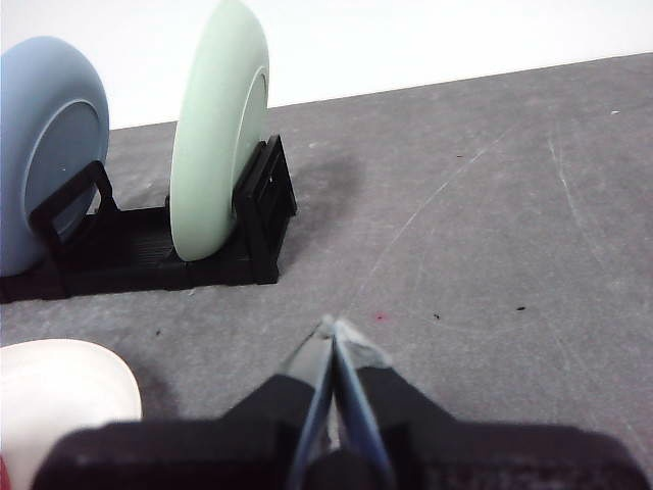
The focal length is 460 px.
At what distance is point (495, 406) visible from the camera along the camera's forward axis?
0.241 meters

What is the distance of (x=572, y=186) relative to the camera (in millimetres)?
409

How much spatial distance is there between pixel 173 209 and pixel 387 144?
1.094 feet

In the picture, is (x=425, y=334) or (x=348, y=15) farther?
(x=348, y=15)

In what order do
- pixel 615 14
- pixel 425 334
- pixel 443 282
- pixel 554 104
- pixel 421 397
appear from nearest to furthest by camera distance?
1. pixel 421 397
2. pixel 425 334
3. pixel 443 282
4. pixel 554 104
5. pixel 615 14

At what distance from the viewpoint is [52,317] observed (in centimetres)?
36.5

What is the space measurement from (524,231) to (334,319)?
0.557 feet

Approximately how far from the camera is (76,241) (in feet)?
1.335

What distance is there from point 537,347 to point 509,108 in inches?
16.23

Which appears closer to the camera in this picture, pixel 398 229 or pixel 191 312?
pixel 191 312

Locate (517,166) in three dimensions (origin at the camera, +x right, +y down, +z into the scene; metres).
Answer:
(0.181, -0.076, 0.455)

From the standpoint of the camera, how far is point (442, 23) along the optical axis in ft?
2.285

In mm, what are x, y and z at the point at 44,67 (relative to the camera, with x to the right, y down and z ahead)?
(-203, -124, 323)

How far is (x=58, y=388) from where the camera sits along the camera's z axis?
0.284 m

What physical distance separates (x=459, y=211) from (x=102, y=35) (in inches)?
25.32

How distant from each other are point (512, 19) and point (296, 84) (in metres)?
0.341

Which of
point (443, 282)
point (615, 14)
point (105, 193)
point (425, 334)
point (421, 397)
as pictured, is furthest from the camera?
point (615, 14)

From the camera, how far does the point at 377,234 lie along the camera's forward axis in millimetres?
396

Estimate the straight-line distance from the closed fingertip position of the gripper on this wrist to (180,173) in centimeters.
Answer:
17.8

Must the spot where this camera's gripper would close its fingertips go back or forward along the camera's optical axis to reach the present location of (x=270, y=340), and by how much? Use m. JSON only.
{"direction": "forward", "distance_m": 0.174}

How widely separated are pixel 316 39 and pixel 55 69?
46.2cm

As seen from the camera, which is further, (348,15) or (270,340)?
(348,15)

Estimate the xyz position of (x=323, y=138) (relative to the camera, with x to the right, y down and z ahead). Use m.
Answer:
(-0.014, -0.140, 0.607)

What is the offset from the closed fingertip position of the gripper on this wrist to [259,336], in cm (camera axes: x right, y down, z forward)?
(-5.1, 3.7, 17.9)

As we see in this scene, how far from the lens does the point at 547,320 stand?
28.5cm

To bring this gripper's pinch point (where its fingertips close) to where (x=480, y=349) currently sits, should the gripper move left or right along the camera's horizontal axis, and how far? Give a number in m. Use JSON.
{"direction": "right", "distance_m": 0.086}

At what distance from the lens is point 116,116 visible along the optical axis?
2.596 feet
